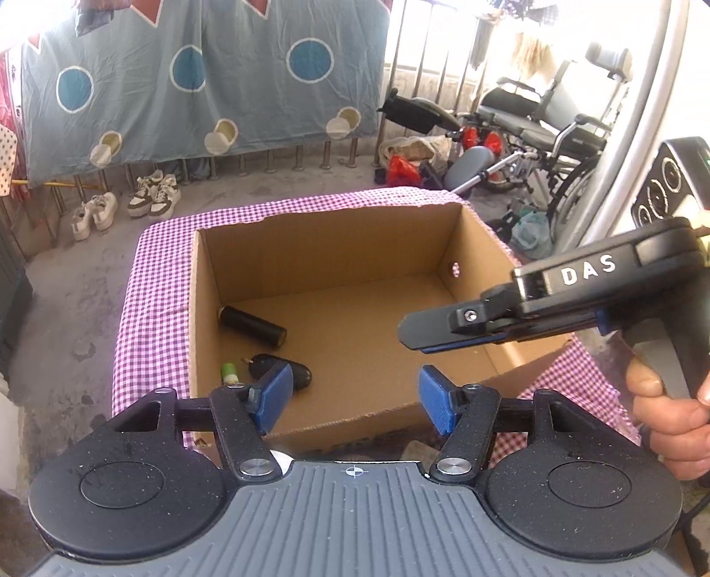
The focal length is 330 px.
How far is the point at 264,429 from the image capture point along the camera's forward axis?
9.4 centimetres

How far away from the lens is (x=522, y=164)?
3.293 ft

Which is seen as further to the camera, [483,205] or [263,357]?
[483,205]

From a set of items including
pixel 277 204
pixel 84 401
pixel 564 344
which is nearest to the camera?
pixel 564 344

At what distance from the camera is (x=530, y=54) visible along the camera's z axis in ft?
4.392

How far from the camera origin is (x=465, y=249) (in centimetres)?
37.3

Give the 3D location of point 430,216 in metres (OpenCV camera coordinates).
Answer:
(0.084, -0.086, 0.363)

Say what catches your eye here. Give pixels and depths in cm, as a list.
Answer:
- purple checked cloth [150, 289]: 36.2 cm
- black key fob [301, 376]: 29.7 cm
- open cardboard box [333, 253]: 35.8 cm
- black cylinder [250, 327]: 32.1 cm
- wheelchair [554, 119]: 122.3 cm
- hanging blue sheet [199, 75]: 101.1 cm

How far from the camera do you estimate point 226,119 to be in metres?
1.199

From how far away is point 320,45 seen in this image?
3.609ft

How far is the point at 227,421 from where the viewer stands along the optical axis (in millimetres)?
77

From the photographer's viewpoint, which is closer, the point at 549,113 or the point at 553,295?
the point at 553,295

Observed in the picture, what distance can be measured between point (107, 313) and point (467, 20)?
6.543 ft

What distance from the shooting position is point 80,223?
1012mm

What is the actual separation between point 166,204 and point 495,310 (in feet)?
4.493

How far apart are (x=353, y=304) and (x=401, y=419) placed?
187mm

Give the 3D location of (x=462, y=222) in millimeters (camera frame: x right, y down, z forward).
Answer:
(124, -82, 368)

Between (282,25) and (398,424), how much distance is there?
1421 millimetres
